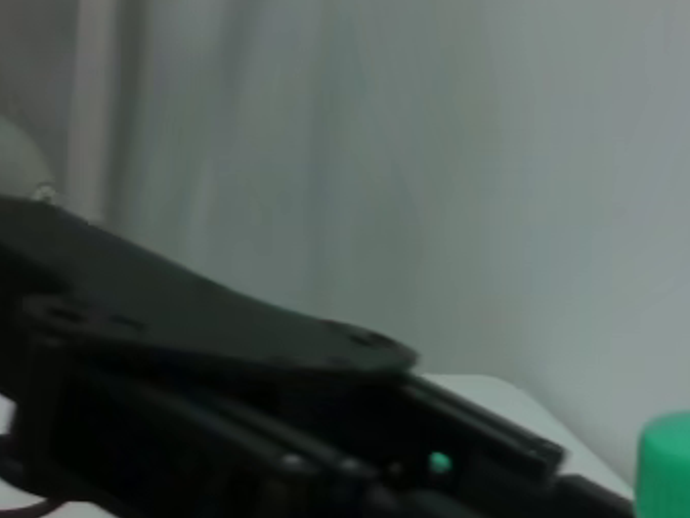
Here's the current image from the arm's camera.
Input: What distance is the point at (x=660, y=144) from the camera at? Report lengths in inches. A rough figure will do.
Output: 25 inches.
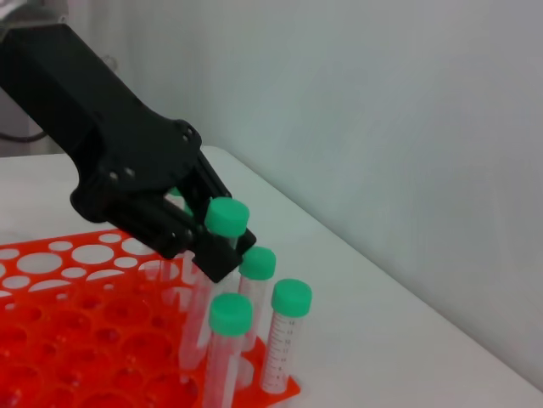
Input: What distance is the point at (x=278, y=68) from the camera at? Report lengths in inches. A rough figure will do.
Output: 24 inches.
